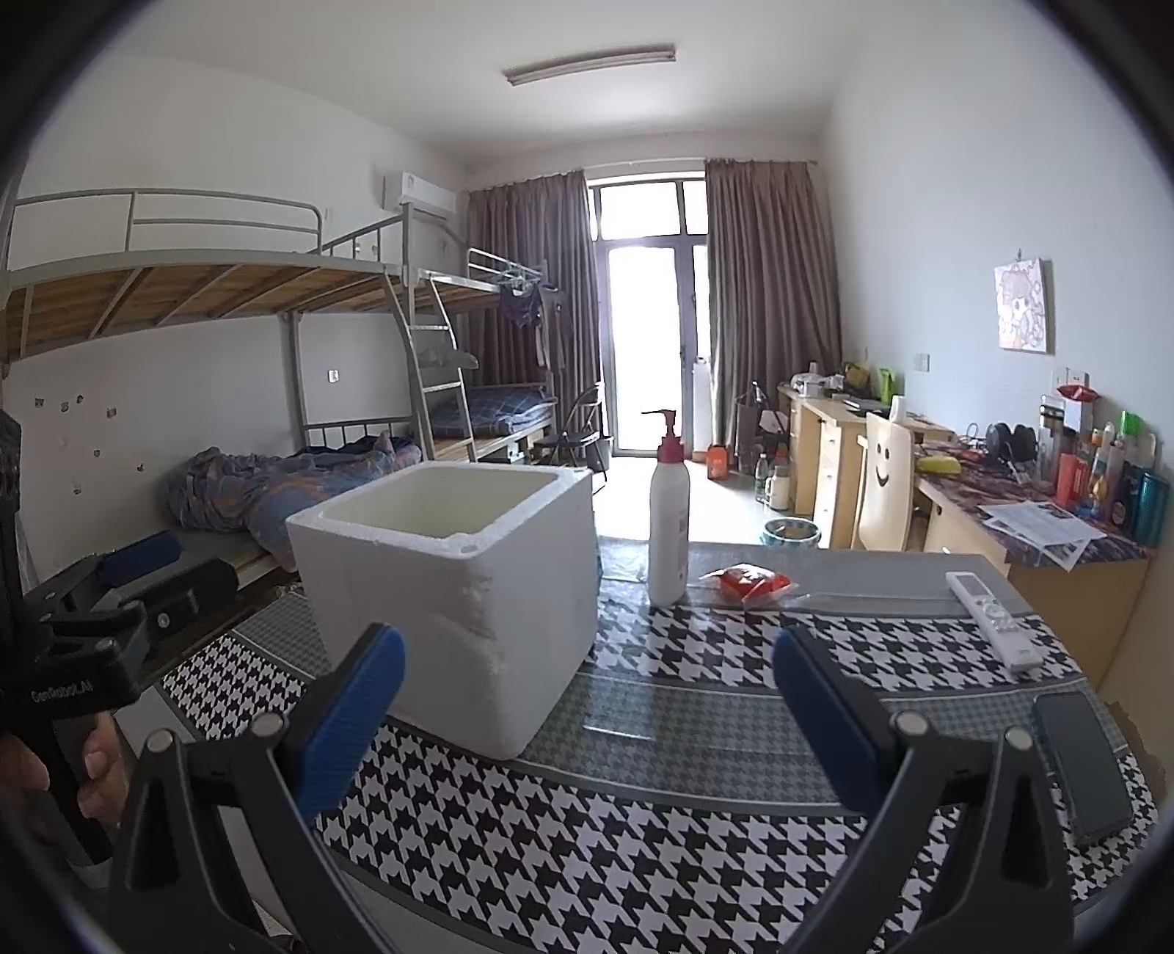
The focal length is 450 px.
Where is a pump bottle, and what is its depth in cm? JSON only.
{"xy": [668, 528], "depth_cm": 42.7}
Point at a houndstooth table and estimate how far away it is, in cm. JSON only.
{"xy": [660, 844], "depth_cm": 20.2}
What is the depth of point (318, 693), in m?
0.07
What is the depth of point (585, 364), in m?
3.86
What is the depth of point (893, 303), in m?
1.99
